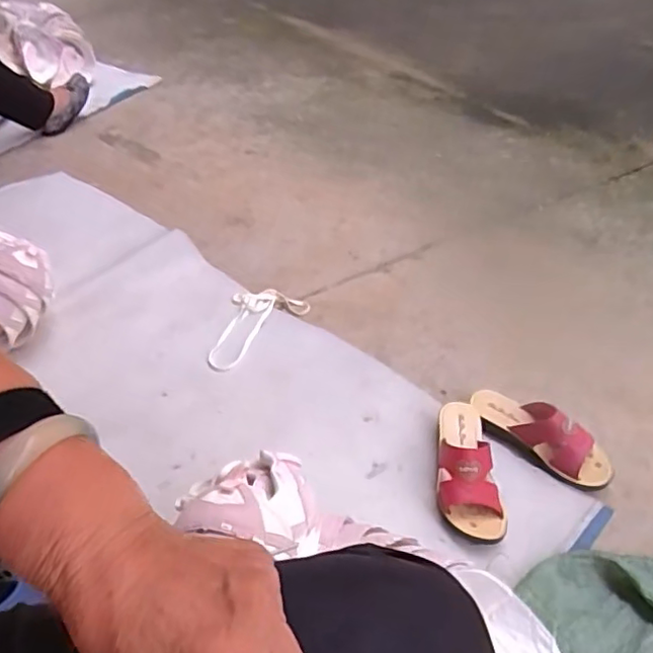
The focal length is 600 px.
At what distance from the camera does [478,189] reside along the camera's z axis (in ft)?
5.45

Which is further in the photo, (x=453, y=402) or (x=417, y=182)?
(x=417, y=182)

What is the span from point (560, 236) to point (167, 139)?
1149mm

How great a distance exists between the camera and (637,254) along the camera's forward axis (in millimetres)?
1366

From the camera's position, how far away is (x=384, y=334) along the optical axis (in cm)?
115.3

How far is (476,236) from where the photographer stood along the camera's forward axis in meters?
1.53

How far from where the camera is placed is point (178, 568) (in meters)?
0.24

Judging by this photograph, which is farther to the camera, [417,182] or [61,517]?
[417,182]

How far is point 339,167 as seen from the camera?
162.6cm

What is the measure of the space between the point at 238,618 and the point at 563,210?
1501 millimetres

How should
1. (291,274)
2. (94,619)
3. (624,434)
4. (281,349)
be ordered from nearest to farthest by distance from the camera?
(94,619) → (624,434) → (281,349) → (291,274)

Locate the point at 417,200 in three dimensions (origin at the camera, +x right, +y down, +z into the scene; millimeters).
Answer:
(233, -320, 1540)

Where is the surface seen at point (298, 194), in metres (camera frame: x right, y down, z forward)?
(-0.071, -0.329, 1.514)

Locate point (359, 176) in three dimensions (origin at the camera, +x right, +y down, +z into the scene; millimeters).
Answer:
(89, -398, 1607)

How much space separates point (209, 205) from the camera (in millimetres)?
1486

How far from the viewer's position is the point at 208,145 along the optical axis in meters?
1.76

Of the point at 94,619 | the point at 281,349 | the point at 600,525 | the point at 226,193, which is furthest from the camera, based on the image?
the point at 226,193

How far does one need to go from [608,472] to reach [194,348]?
720 millimetres

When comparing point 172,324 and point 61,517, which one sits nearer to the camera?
point 61,517

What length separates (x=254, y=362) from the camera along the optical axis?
1.07m

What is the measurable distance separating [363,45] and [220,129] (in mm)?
969

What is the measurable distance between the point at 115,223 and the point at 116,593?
1.34 m

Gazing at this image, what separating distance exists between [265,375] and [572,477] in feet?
1.69
